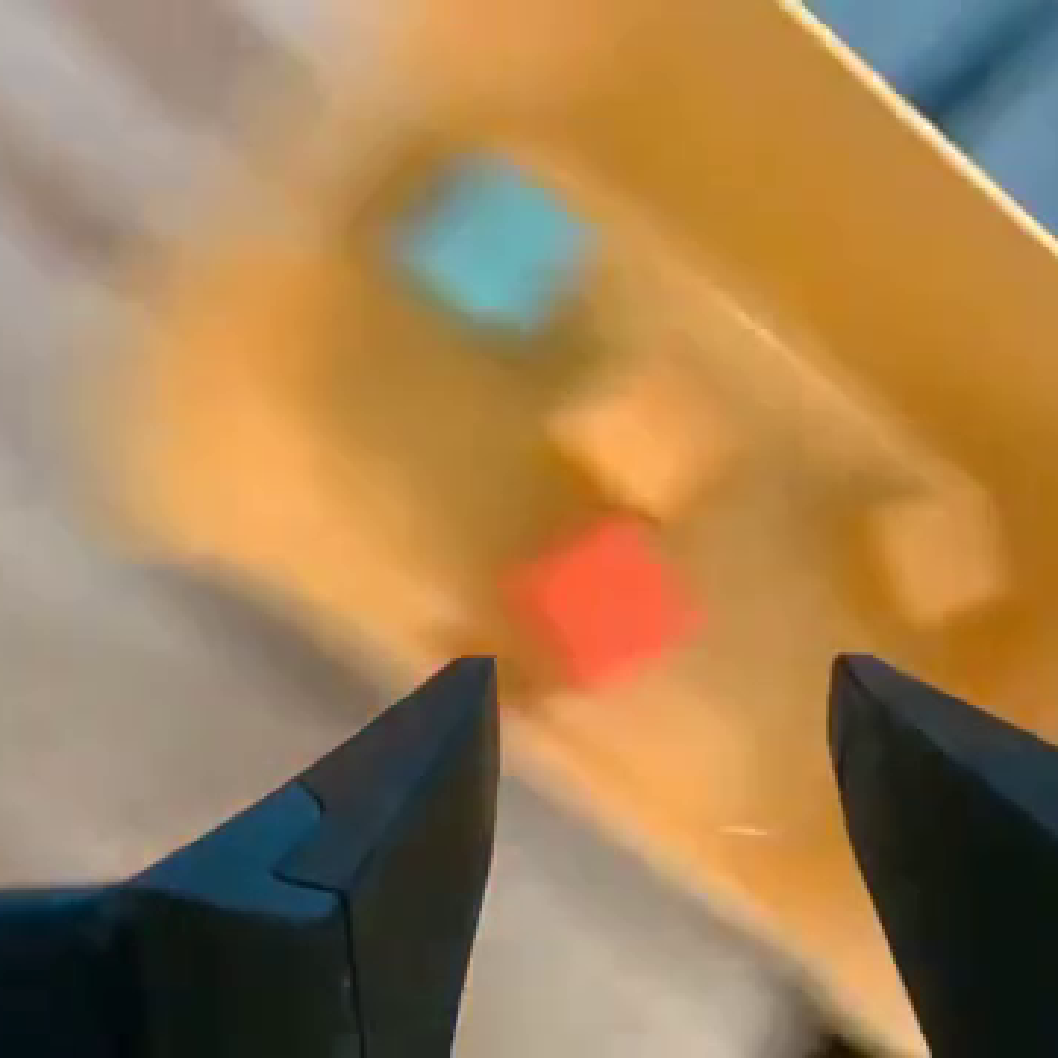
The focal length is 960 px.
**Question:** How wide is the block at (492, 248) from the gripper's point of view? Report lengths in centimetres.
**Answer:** approx. 3.7 centimeters

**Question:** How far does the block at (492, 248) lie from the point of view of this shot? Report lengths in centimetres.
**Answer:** approx. 22.3 centimeters

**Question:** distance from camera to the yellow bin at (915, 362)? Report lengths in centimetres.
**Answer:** approx. 23.1 centimeters

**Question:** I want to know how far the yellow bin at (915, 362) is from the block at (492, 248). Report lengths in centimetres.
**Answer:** approx. 10.5 centimeters

